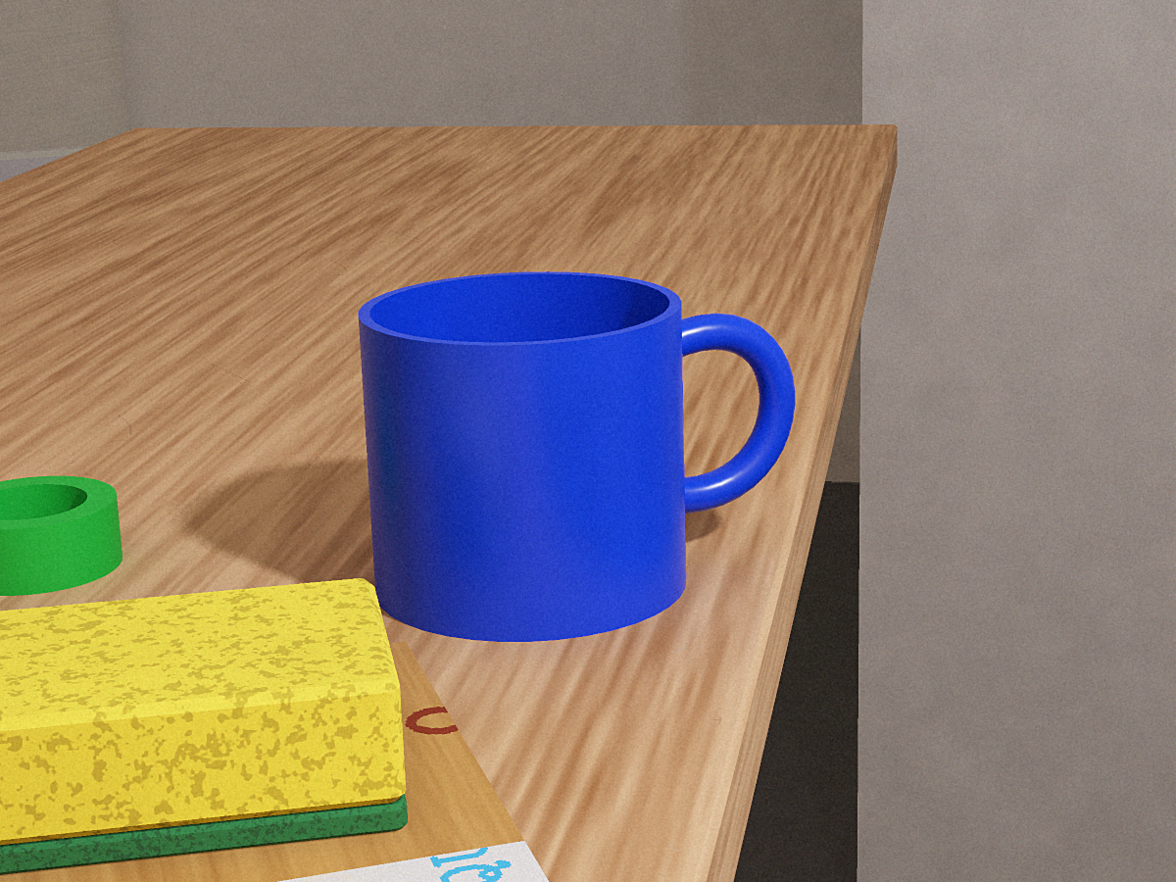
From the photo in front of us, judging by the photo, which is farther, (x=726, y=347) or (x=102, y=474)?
(x=102, y=474)

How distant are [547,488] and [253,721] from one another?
12.5 cm

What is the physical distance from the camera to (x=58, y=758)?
0.421 m

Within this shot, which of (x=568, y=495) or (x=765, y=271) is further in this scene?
(x=765, y=271)

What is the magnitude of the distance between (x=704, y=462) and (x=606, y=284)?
0.110 metres

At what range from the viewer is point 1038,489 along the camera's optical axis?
6.841ft

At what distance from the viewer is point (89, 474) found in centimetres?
68.8

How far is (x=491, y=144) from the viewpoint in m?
1.330

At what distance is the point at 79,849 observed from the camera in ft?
1.400

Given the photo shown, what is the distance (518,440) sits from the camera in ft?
1.720

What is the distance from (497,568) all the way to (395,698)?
107 millimetres

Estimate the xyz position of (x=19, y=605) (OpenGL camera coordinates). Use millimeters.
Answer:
(-153, -44, -576)

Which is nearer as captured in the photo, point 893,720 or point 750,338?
point 750,338

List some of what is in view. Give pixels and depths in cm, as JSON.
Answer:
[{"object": "mug", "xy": [544, 449], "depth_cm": 52.5}]

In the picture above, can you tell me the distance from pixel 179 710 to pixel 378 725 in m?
0.040

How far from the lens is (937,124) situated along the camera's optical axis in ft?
6.567

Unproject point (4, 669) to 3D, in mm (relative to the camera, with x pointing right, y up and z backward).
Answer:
(-120, -47, -442)

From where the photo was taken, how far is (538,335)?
0.600 m
